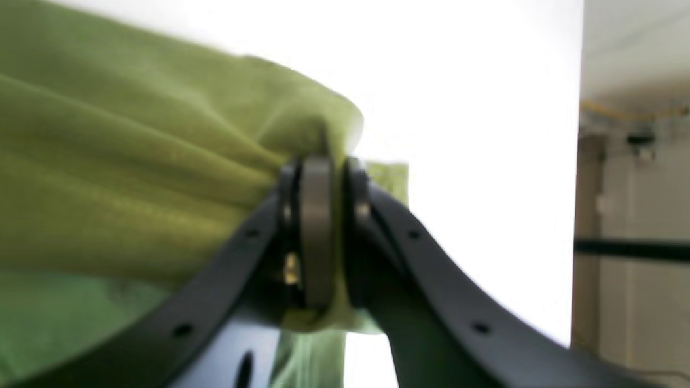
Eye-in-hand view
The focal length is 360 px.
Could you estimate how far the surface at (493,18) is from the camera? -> 25.9 cm
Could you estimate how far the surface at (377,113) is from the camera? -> 21.2 cm
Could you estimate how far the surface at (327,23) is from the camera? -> 20.9 cm
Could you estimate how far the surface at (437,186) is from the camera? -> 22.2 cm
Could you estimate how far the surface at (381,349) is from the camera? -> 19.4 cm
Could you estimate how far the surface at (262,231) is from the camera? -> 8.6 cm
